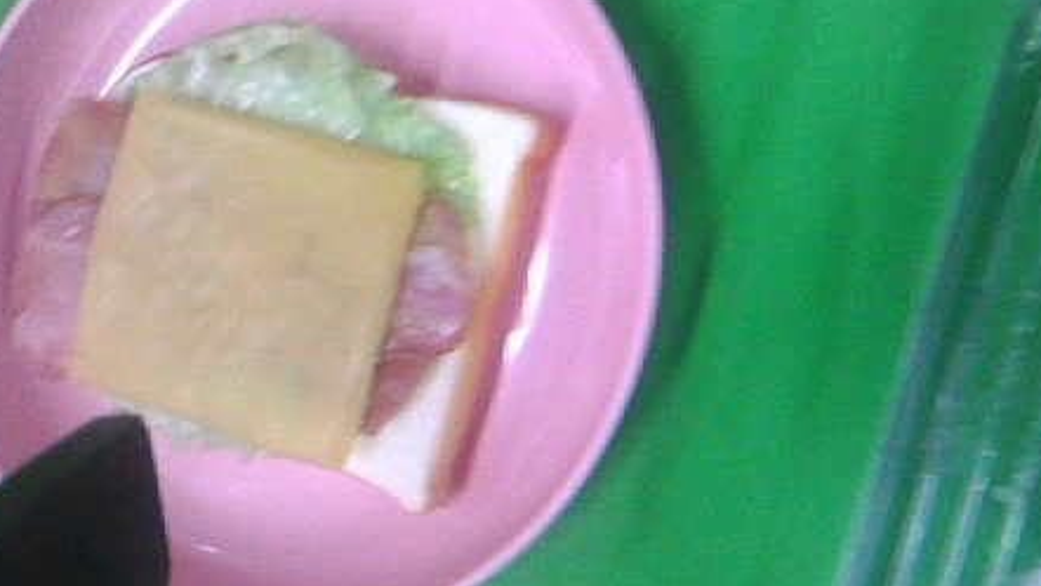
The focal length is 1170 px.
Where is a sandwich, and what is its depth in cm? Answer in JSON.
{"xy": [274, 248], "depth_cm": 31.2}
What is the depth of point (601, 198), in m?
0.32
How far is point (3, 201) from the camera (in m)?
0.34
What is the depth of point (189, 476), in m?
0.34
